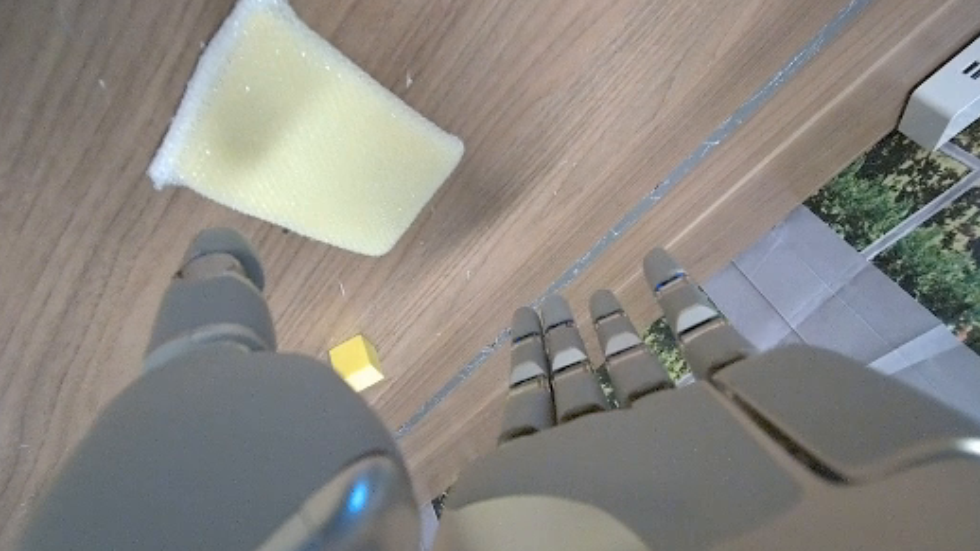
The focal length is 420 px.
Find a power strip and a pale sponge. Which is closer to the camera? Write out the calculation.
Power strip: at (967, 99), depth ≈ 39.8 cm
Pale sponge: at (296, 142), depth ≈ 16.6 cm
Compare the depths: 16.6 < 39.8
Closer: pale sponge
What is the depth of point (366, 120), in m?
0.172
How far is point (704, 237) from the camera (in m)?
0.457
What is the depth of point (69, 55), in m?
0.131
